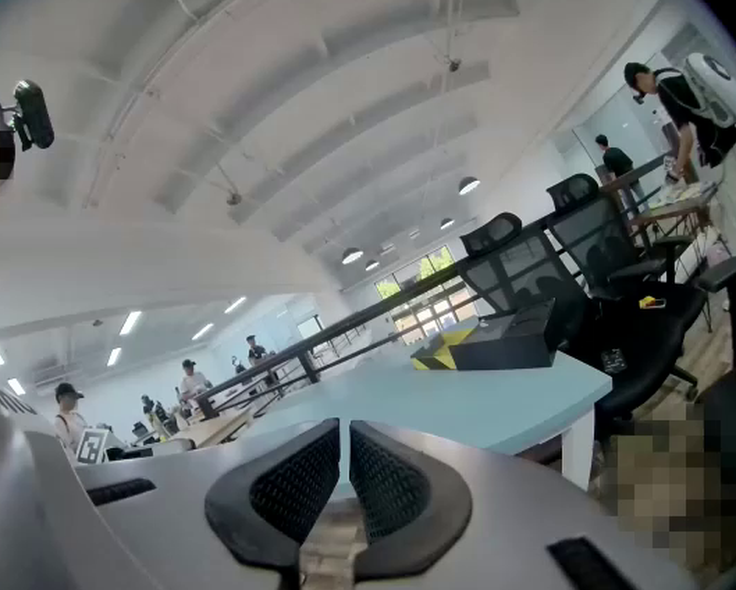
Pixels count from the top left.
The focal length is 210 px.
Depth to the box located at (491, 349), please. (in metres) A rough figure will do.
0.45 m
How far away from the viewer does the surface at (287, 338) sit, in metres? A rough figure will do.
5.52 m
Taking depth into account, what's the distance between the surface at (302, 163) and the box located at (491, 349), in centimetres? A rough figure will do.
398 cm
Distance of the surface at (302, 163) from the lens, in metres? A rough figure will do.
3.29 m
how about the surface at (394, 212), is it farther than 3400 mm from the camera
yes
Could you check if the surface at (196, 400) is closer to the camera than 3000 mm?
yes
